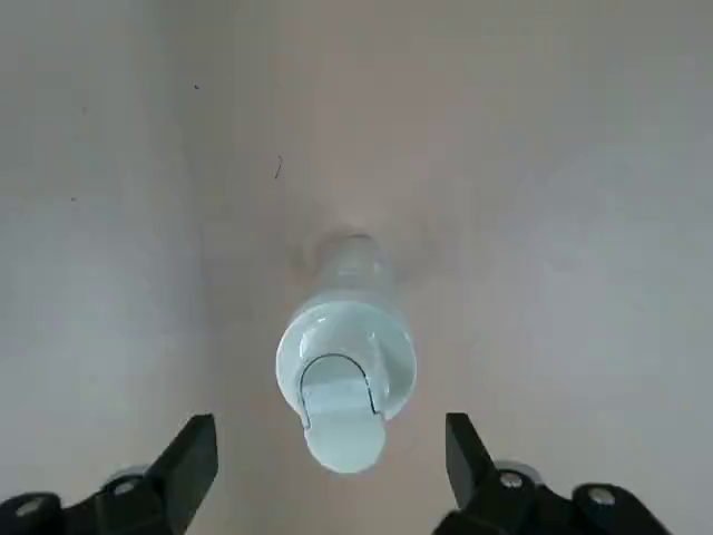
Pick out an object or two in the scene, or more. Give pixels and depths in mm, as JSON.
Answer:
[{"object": "white cap", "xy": [344, 385], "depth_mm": 149}]

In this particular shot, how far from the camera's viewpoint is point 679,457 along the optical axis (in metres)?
0.422

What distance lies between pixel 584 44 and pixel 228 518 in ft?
1.834

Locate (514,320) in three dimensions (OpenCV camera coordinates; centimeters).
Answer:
(14.5, 4.7, 39.9)

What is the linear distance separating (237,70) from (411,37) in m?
0.148

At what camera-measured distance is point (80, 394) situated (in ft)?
1.394

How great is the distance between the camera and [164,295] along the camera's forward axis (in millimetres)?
403

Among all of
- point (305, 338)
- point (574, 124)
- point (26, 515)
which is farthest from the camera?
point (574, 124)

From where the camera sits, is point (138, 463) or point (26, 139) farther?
point (138, 463)

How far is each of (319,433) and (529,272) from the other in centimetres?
29.8

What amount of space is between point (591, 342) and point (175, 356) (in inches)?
15.53

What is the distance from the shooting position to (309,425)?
0.503ft

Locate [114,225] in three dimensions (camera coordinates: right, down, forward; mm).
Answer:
(-222, -40, 390)

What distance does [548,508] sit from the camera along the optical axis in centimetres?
9.5

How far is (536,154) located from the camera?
1.211ft

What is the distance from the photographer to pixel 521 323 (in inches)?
15.72

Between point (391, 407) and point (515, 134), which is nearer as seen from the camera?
point (391, 407)

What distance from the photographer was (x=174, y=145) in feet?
1.231
